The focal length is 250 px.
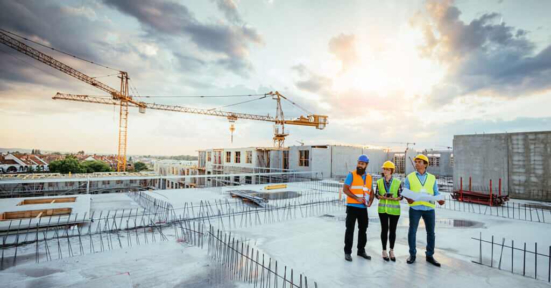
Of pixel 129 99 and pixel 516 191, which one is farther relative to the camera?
pixel 129 99

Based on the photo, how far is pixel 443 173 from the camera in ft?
105

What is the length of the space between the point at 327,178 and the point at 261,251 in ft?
69.6

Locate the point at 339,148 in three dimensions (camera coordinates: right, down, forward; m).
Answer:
(7.38, 0.46, 28.16)

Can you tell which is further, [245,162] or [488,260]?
[245,162]

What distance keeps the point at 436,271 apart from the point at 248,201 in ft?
26.2

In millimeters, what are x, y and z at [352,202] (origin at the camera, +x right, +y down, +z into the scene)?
(1466, 1119, 4656)

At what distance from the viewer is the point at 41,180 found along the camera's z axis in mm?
9742

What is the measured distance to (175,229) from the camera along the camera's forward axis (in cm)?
629

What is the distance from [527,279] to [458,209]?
760 cm

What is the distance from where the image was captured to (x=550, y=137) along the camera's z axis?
1366 centimetres

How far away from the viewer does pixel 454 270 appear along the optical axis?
4.43 meters

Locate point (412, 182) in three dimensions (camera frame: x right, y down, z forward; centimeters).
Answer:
(257, 73, 458)

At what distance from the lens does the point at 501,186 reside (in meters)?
15.0

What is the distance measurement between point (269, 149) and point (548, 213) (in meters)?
25.1

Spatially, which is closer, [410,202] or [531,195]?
[410,202]

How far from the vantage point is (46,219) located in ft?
20.9

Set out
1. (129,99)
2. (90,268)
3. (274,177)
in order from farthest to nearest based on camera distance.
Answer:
1. (129,99)
2. (274,177)
3. (90,268)

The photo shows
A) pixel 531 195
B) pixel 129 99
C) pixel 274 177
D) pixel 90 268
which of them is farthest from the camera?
pixel 129 99

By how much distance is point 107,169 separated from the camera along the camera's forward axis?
2067 inches

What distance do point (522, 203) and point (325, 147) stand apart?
16.7 meters

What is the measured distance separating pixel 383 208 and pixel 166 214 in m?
6.70

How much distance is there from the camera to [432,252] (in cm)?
461
